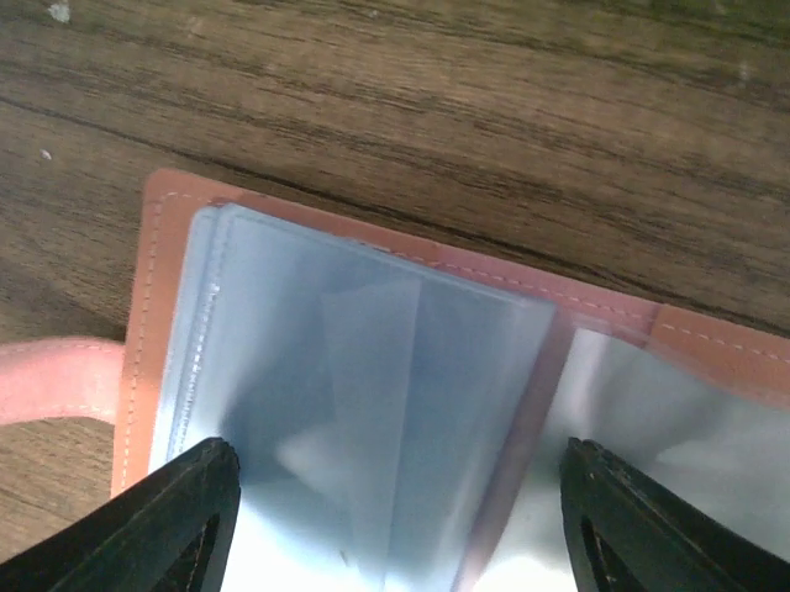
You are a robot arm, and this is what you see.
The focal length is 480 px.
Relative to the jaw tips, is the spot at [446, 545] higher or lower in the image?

lower

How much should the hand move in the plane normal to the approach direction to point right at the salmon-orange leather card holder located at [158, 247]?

left by 5.2 cm, up by 3.8 cm

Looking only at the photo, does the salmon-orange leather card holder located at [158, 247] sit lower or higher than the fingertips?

higher

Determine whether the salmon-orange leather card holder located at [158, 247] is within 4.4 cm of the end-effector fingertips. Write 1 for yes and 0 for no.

0

